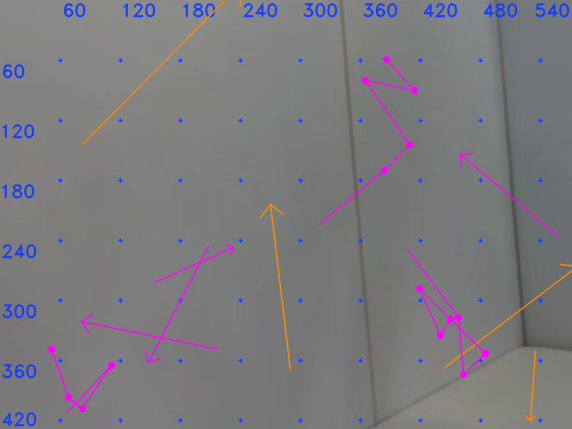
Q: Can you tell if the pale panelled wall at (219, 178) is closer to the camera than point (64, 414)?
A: No
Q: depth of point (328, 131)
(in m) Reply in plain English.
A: The camera is 0.572 meters from point (328, 131).
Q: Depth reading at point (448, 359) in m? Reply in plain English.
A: That's 0.738 meters.
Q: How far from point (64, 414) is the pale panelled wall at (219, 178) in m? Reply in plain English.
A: Roughly 0.209 meters in a straight line.
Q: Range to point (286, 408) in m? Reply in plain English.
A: Around 0.522 meters.
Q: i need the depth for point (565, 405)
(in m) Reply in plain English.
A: Its depth is about 0.644 meters.
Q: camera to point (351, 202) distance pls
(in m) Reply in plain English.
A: Roughly 0.598 meters.
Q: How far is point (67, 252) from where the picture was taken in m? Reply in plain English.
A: Close to 0.376 meters.
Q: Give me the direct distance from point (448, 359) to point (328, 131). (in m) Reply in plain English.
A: That's roughly 0.358 meters.
